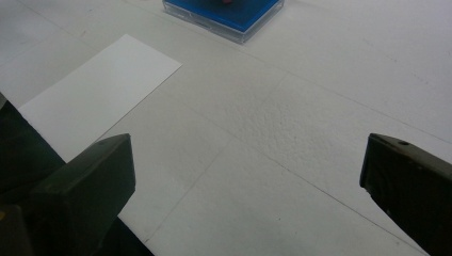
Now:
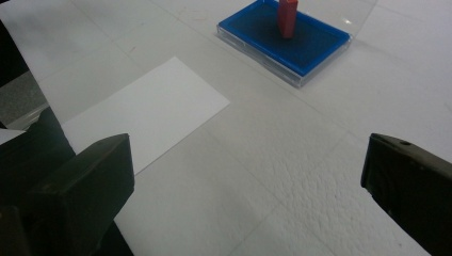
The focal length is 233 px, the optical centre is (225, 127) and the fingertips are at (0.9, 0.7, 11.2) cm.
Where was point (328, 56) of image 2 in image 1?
[265, 12]
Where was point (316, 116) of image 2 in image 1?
[259, 64]
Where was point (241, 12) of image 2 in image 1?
out of view
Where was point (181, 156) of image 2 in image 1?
[141, 115]
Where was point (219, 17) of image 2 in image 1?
out of view
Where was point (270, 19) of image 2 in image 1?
out of view
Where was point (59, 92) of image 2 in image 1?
[11, 80]
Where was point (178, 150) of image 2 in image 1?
[137, 111]
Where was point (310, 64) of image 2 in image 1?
[250, 20]
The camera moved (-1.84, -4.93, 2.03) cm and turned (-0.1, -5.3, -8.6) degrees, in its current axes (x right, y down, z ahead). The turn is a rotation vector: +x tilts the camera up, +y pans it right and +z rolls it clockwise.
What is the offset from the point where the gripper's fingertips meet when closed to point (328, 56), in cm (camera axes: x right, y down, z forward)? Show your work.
Match in image 1: (265, 12)
Lens distortion: small
Corrected for the turn = (265, 12) rotated by (0.1, 5.3, 8.6) degrees = (305, 18)
Parallax in y = 18 - 56 = -38 px
Pixels from centre = 18 - 127 = -109 px
Depth = (focal length * move down - pixels from centre * move ahead) / parallax = (233 * (-4.93) - (-109) * 2.03) / (-38) = (-1148.69 - (-221.27)) / (-38) = -927.42 / (-38) = 24.4 cm
Right of the camera ≈ 10.9 cm
Down from the camera ≈ -7.6 cm
Offset = (right, down, depth) - fingertips = (10.9, -7.6, 24.4) - (0.9, 0.7, 11.2) = (10.0, -8.3, 13.2) cm
Between the fingers? no
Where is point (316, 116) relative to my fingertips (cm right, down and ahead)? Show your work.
Match in image 1: (259, 64)
Lens distortion: small
Corrected for the turn = (259, 64) rotated by (0.1, 5.3, 8.6) degrees = (291, 70)
Parallax in y = 70 - 116 = -46 px
Pixels from centre = 70 - 127 = -57 px
Depth = (focal length * move down - pixels from centre * move ahead) / parallax = (233 * (-4.93) - (-57) * 2.03) / (-46) = (-1148.69 - (-115.71)) / (-46) = -1032.98 / (-46) = 22.5 cm
Right of the camera = (x - centre x) * depth / focal length = (316 - 225) * 22.5 / 233 = 8.8 cm
Down from the camera = (y - centre y) * depth / focal length = (116 - 127) * 22.5 / 233 = -1.1 cm
Offset = (right, down, depth) - fingertips = (8.8, -1.1, 22.5) - (0.9, 0.7, 11.2) = (7.9, -1.8, 11.3) cm
Between the fingers? no
